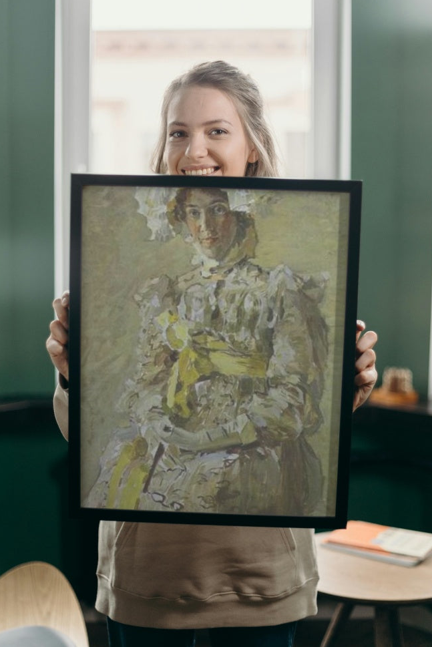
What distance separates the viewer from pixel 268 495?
3.30 ft

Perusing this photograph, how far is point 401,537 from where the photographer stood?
2034 millimetres

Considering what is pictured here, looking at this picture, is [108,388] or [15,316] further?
[15,316]

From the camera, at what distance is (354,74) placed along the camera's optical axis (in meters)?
2.61

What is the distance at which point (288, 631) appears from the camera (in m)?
1.12

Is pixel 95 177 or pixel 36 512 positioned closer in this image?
pixel 95 177

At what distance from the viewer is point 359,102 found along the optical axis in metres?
2.62

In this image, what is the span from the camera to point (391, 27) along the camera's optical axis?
2.60 m

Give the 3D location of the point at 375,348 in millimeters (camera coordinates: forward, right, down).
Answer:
(2722, 616, 98)

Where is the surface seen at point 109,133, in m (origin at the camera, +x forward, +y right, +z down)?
(2.71, -0.41, -0.73)

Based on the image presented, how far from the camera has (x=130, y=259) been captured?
99 cm

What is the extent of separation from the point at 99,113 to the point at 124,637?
2.08 metres

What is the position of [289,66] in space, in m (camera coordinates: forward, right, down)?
(2.69, 0.28, -0.99)

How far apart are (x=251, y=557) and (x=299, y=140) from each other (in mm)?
1981

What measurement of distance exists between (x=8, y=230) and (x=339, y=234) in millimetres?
1908

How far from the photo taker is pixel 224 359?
1.00 m

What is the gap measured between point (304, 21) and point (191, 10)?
431 millimetres

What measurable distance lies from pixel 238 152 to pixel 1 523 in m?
1.90

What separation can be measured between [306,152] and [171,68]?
61 cm

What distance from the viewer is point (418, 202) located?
264cm

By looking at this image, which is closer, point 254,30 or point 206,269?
point 206,269
